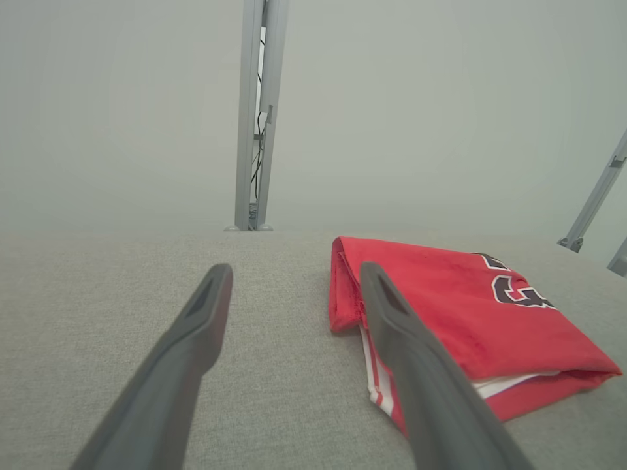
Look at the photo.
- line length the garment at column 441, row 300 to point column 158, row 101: 56 centimetres
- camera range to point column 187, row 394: 7 centimetres
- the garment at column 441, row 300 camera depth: 27 centimetres
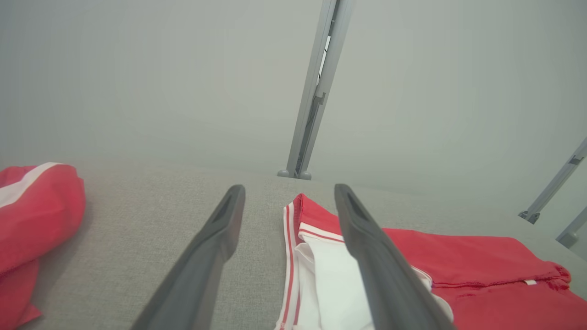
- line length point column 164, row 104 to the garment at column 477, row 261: 74 centimetres
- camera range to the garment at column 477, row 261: 31 centimetres
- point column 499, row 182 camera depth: 84 centimetres
